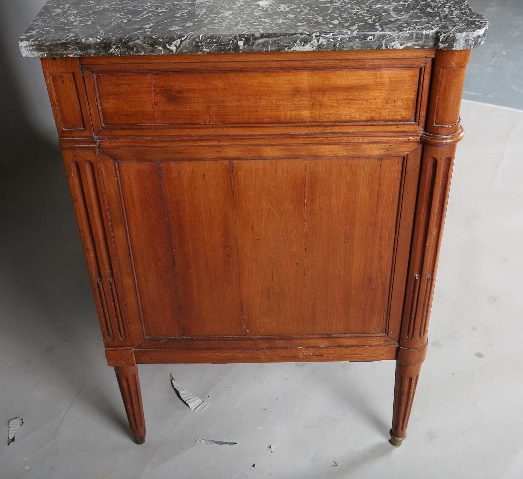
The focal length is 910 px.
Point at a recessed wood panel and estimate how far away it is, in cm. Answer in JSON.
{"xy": [259, 97], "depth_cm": 145.4}
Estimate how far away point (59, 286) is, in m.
2.33
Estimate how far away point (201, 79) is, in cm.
144.2
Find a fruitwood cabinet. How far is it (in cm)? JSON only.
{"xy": [261, 205], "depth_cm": 155.8}
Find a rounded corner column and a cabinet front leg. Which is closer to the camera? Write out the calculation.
Rounded corner column: at (427, 228), depth: about 156.0 cm
Cabinet front leg: at (404, 391), depth: about 176.1 cm
Compare the depths: 156.0 < 176.1
Closer to the camera: rounded corner column
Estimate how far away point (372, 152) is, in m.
1.50
